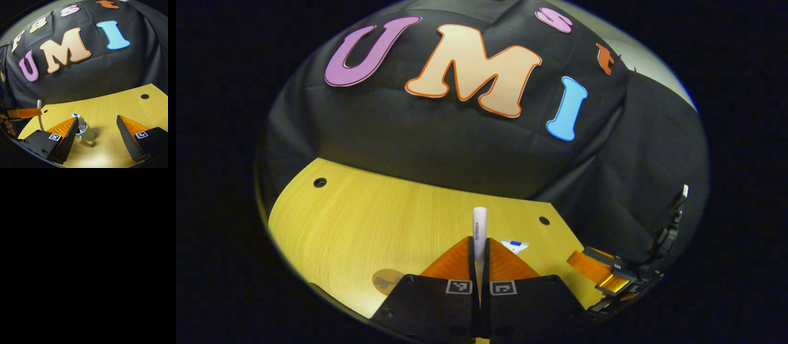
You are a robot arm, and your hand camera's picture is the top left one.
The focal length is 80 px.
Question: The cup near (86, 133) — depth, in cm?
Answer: Around 20.5 centimetres.

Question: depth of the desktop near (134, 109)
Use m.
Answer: It's roughly 0.288 metres from the lens.

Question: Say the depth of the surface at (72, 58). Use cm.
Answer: Looks like 48.3 centimetres.

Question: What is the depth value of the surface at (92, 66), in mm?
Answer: I'd estimate 481 millimetres.

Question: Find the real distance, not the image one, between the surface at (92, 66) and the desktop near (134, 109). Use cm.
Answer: About 39.2 centimetres.

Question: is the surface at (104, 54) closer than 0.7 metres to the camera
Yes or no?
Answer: yes

